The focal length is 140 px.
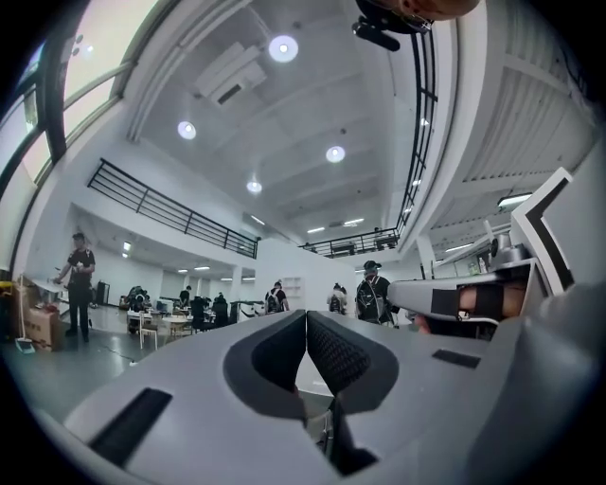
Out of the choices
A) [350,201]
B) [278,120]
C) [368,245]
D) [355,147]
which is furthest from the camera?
[350,201]

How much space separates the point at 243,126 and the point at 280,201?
3726mm

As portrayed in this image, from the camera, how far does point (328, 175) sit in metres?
5.44

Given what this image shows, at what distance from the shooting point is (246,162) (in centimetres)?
466.4

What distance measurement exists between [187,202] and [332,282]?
504.7 centimetres

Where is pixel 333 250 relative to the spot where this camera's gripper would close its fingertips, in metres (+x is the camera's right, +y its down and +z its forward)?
(1.238, 0.399, 5.998)

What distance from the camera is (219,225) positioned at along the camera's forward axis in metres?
4.32

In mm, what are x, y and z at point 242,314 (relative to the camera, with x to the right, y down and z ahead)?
(-1853, 2235, 3778)

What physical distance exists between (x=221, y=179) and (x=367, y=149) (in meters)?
5.31

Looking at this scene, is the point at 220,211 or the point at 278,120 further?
the point at 220,211

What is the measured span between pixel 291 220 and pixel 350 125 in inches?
219.02

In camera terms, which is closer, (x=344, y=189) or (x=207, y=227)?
(x=207, y=227)

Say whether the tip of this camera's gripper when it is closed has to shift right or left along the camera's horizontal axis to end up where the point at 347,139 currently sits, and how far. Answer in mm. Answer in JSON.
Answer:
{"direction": "right", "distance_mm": 1372}

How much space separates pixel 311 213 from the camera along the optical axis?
7689mm

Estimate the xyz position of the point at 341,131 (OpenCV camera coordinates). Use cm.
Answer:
(114.4, -344.6, 379.7)

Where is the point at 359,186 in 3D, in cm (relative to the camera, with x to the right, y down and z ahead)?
(236.3, -235.9, 578.9)

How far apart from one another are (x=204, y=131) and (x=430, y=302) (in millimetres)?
5743

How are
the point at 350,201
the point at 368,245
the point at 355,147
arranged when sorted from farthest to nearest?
1. the point at 350,201
2. the point at 368,245
3. the point at 355,147

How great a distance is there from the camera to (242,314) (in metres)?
3.79

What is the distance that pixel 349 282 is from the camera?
4055 mm

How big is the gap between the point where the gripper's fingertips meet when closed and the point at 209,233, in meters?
5.03

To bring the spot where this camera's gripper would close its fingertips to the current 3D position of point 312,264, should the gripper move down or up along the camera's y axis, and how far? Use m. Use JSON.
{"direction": "down", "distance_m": 0.755}

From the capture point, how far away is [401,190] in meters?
4.79

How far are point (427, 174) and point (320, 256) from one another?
11.884 ft

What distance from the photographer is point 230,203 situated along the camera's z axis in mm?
4967

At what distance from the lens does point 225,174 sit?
470.0cm

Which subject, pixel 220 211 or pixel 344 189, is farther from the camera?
pixel 344 189
